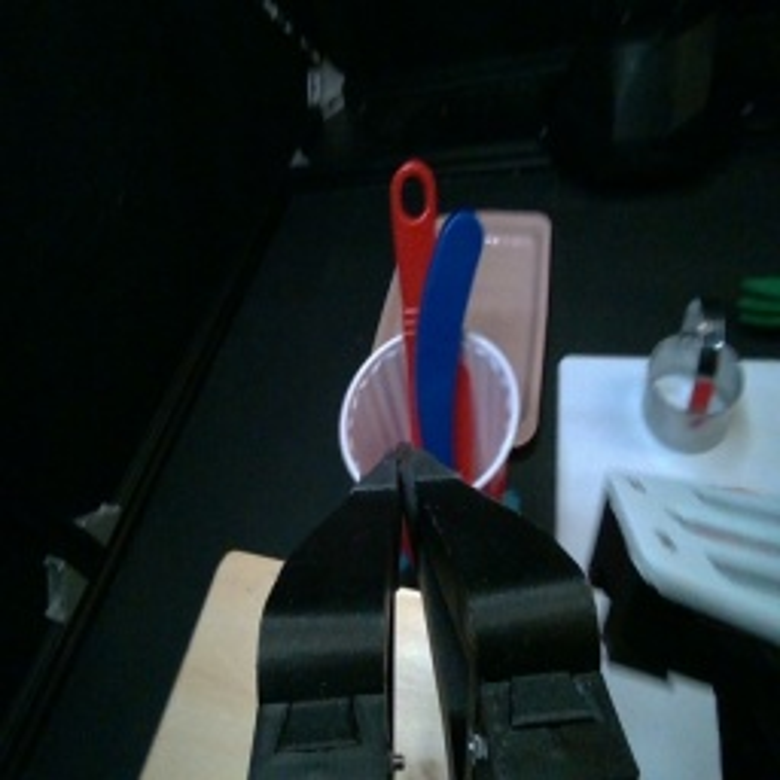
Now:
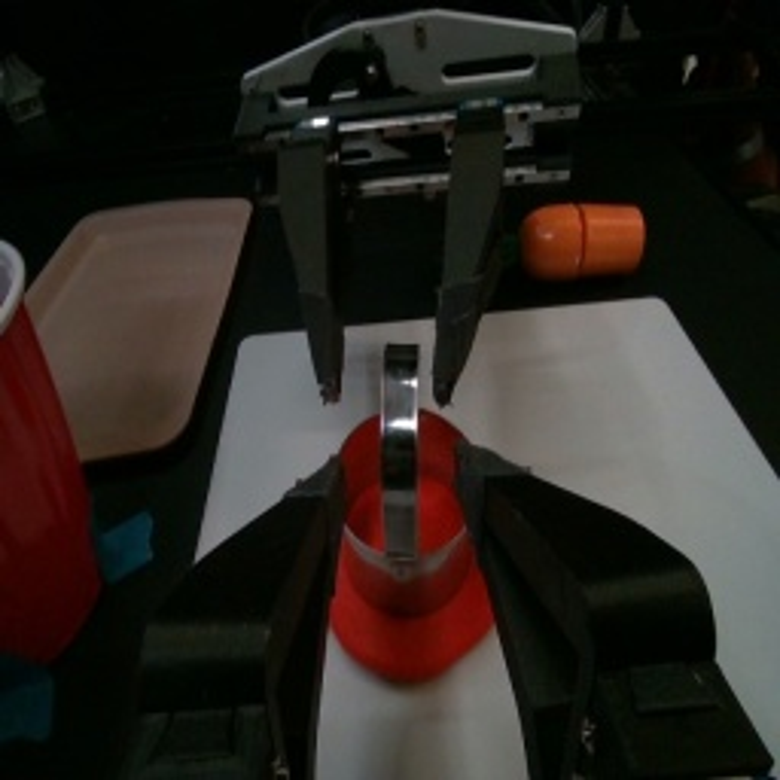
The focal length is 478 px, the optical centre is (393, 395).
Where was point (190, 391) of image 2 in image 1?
[532, 401]
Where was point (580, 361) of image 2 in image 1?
out of view
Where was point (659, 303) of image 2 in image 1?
out of view
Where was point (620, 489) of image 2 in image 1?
out of view
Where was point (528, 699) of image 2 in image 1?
on the gripper
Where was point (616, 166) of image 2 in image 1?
out of view
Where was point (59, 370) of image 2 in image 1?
hidden
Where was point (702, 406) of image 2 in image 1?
out of view
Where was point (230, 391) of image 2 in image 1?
[560, 403]
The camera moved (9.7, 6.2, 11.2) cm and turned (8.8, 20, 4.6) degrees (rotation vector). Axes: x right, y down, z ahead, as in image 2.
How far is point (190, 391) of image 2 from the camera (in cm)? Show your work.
In image 1: (532, 401)
Lens distortion: small
With the camera's turn undone = (532, 401) rotated by (-8.8, -20, -4.6) degrees = (365, 470)
Disparity in x = 365 − 190 = 175 px
Pixels from centre = 365 − 393 = -28 px
Depth = (focal length × move right − pixels from centre × move ahead) ÷ disparity = (478 × 9.7 − (-28) × 11.2) ÷ 175 = (4636.6 − (-313.6)) ÷ 175 = 4950.2 ÷ 175 = 28.3 cm
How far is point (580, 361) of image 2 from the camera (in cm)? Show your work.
In image 1: out of view, so can't triangulate
Depth ≈ 28.4 cm
